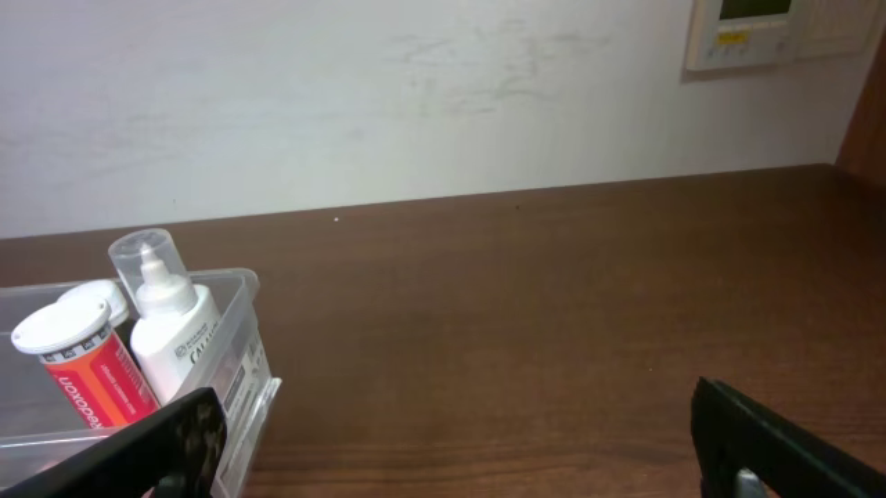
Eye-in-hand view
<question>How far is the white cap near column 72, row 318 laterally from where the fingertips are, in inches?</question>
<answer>left: 6.4in</answer>
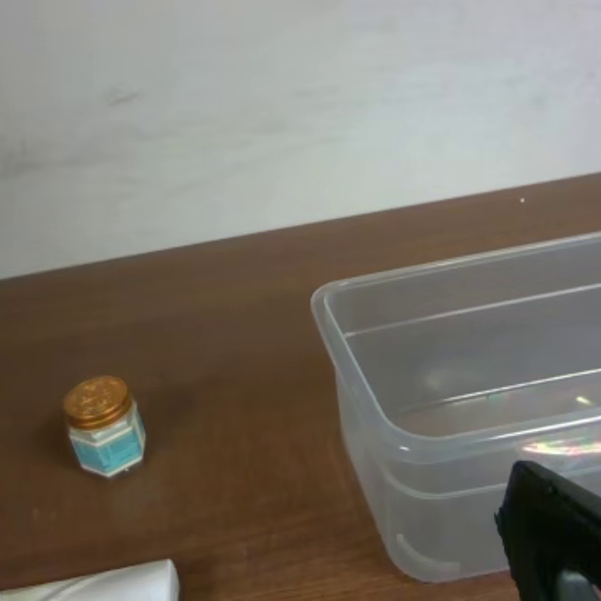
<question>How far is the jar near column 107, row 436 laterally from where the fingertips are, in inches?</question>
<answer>left: 3.1in</answer>
